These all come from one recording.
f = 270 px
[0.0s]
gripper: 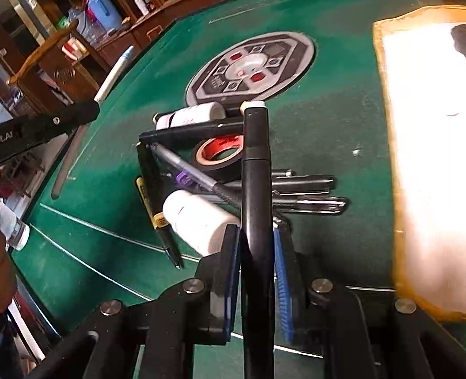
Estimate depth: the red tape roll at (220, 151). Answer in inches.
9.5 inches.

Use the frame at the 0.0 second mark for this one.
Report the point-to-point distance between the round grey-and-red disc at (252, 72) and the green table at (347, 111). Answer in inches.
6.3 inches.

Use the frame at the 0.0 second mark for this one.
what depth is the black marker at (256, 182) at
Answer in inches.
5.0 inches.

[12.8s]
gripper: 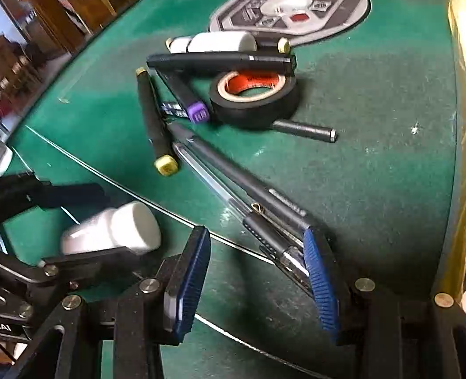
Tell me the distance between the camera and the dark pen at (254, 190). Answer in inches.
6.0 inches.

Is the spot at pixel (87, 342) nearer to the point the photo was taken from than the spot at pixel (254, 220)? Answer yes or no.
Yes.

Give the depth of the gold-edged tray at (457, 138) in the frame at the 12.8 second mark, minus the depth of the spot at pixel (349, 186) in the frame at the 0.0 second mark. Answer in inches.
-2.4 inches.

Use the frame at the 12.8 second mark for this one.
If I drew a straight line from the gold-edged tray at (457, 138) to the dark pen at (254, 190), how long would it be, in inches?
5.3 inches.

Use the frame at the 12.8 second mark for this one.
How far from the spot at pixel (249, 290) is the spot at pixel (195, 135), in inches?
4.3 inches.

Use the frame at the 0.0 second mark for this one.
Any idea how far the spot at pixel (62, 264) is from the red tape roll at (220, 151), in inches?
10.1 inches.

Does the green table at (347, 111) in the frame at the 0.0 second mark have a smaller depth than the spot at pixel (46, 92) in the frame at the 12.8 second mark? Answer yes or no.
Yes.

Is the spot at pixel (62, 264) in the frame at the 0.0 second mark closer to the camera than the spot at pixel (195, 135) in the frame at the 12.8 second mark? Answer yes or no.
No.

